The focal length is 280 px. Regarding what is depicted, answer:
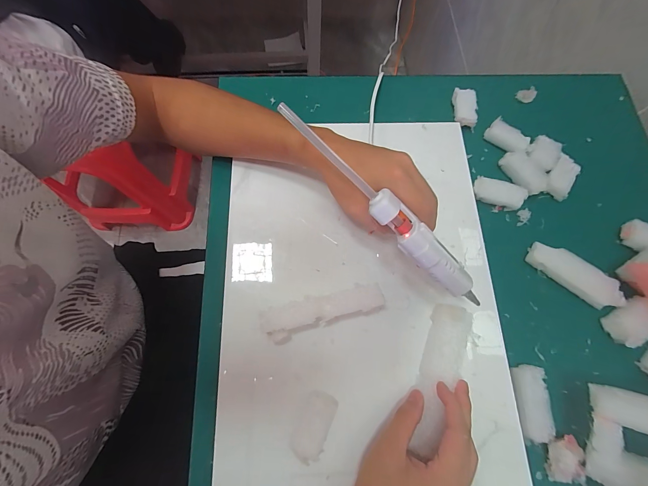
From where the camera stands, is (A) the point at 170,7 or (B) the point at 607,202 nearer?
(B) the point at 607,202

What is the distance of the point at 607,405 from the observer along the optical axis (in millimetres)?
243

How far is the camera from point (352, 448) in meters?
0.272

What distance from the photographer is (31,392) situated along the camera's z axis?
0.659ft

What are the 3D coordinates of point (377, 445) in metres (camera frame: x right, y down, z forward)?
(0.047, 0.176, 0.246)

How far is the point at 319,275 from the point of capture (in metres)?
0.317

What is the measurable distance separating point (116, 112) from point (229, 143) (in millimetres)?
105

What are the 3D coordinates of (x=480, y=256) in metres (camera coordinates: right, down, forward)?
(0.181, 0.016, 0.329)

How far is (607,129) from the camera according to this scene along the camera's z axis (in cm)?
39.7

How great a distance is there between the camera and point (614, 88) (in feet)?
1.368

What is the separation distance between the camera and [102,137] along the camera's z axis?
27.3 centimetres

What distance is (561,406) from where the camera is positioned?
0.296 metres

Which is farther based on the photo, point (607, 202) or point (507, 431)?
point (607, 202)

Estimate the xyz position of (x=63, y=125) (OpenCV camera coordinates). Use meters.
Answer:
(-0.221, -0.099, 0.241)

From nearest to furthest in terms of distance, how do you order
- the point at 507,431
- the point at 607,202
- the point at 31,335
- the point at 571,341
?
the point at 31,335 < the point at 507,431 < the point at 571,341 < the point at 607,202

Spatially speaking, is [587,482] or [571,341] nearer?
[587,482]

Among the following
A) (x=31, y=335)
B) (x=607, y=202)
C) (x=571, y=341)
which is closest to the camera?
(x=31, y=335)

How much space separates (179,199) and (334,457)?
3.395 feet

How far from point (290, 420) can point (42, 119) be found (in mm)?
331

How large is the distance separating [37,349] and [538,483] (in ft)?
1.508

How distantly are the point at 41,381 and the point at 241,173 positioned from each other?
25.9cm

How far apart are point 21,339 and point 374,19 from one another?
72.84 inches

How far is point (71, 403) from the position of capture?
0.249 m
